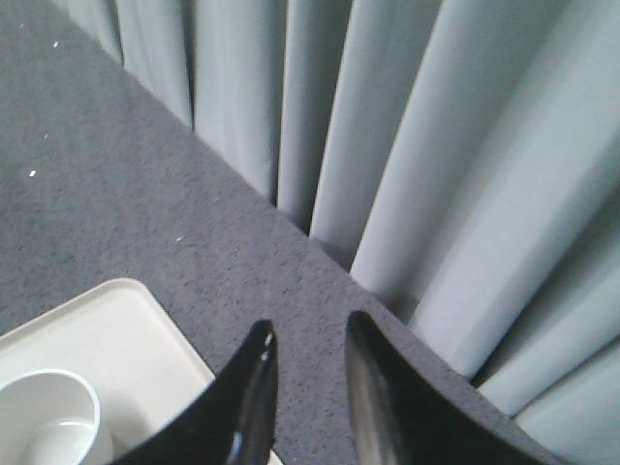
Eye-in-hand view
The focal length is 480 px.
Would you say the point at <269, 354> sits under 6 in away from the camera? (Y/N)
Y
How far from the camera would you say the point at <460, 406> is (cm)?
49.7 cm, roughly.
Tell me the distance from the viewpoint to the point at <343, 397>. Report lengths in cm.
The point at <343, 397> sits about 48.6 cm away.
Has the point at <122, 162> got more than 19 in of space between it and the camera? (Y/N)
Y
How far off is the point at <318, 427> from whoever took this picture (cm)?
The point at <318, 427> sits about 46.2 cm away.
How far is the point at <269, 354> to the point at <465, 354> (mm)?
About 455 mm.
